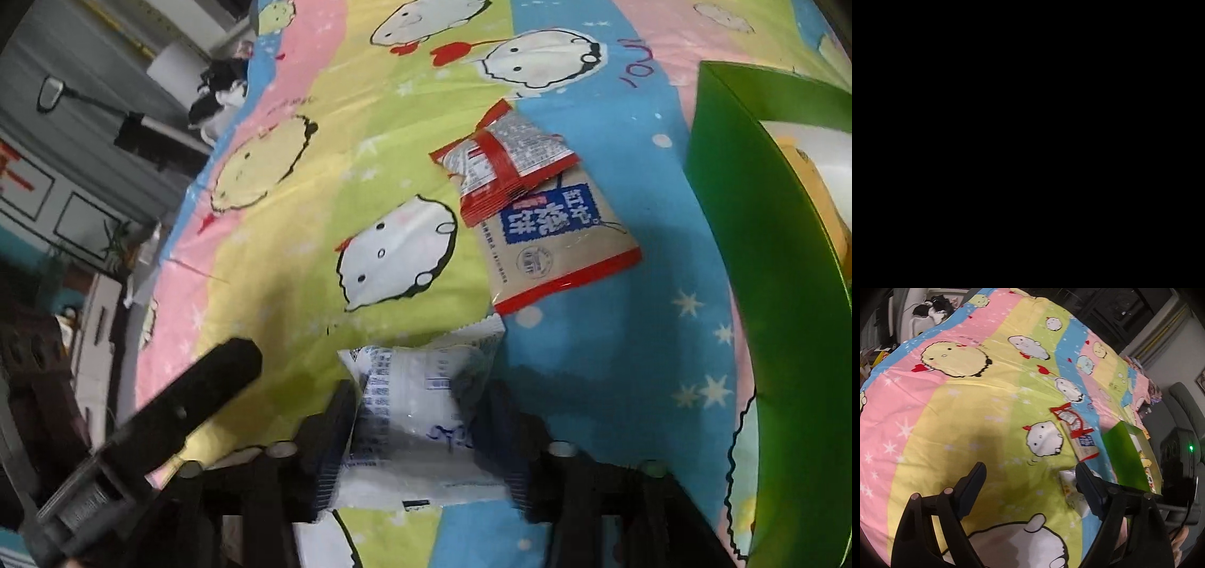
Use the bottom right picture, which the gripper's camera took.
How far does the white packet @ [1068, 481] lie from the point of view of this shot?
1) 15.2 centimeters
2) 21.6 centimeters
1
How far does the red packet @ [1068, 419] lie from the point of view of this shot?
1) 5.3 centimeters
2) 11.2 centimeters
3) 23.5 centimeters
3
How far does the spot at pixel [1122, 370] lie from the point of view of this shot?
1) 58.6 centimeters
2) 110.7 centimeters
1
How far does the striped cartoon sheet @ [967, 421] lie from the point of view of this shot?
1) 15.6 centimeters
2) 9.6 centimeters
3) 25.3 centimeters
1
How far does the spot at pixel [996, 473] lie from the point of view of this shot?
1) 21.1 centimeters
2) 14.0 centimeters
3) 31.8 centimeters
2
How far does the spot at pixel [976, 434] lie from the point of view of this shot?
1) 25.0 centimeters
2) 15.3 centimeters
2
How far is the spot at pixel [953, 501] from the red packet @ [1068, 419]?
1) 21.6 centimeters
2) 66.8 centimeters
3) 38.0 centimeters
1
